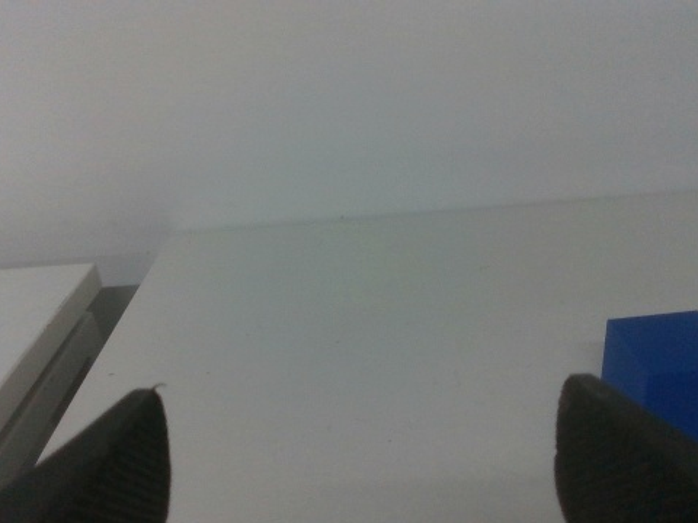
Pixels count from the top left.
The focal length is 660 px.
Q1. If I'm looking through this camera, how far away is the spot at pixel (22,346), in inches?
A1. 19.2

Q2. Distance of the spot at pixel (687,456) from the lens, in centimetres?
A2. 8.6

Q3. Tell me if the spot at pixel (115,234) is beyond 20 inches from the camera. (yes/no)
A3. yes

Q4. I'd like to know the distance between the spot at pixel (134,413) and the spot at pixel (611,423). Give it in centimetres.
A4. 7.2

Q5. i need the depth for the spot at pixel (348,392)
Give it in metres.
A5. 0.406

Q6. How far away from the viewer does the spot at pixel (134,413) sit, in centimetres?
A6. 10.4

